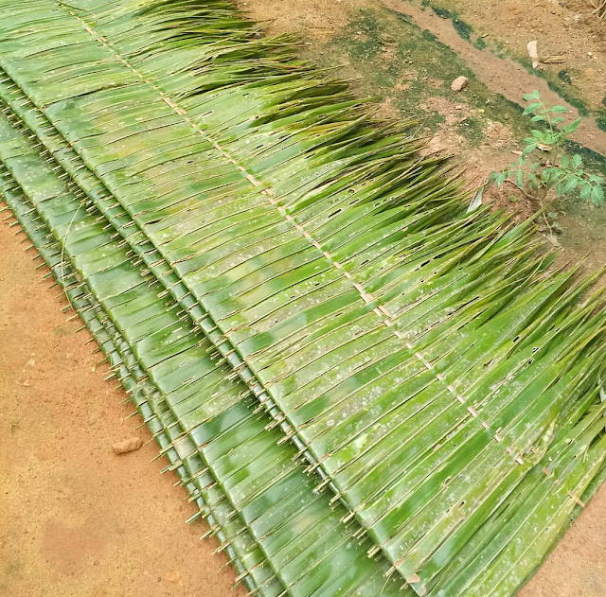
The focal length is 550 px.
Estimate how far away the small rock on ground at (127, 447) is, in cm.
168.0
